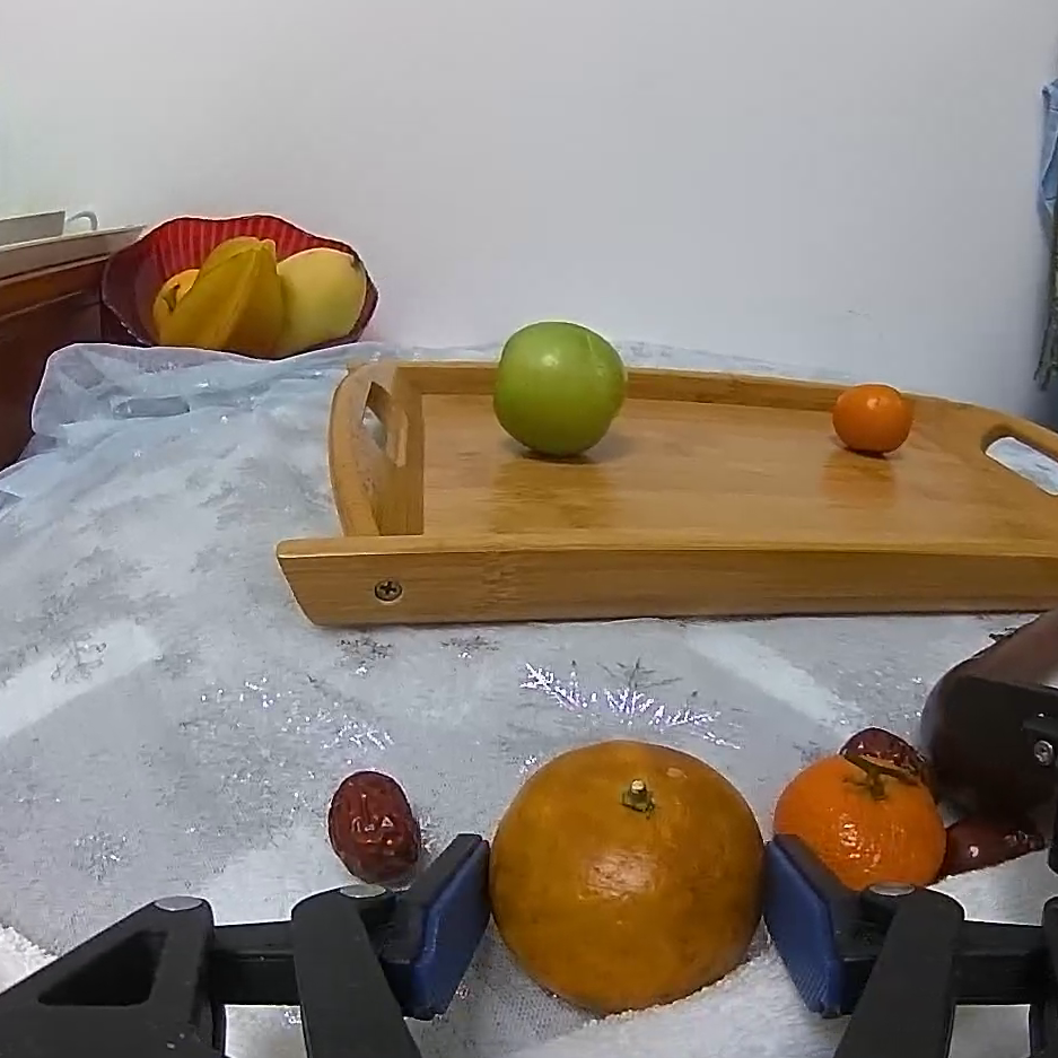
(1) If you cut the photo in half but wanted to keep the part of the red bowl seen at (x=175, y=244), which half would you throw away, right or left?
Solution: right
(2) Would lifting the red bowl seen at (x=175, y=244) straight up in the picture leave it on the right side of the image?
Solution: no
